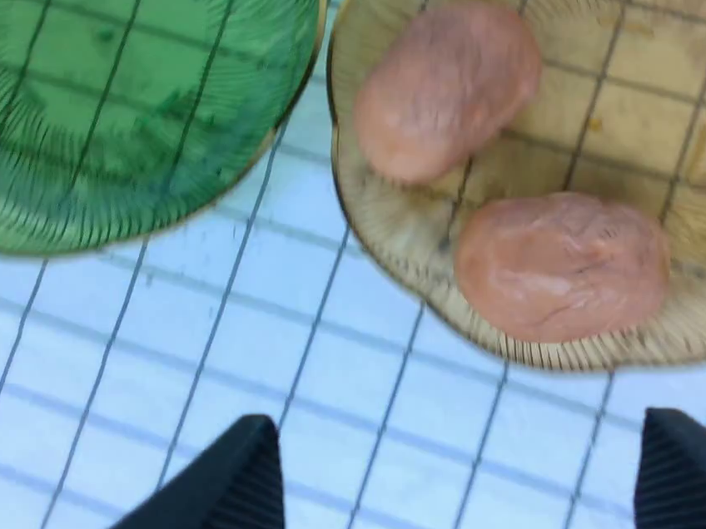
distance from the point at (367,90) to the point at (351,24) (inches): 1.9
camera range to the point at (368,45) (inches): 14.2
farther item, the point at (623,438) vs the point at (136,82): point at (136,82)
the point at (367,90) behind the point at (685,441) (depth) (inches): 9.1
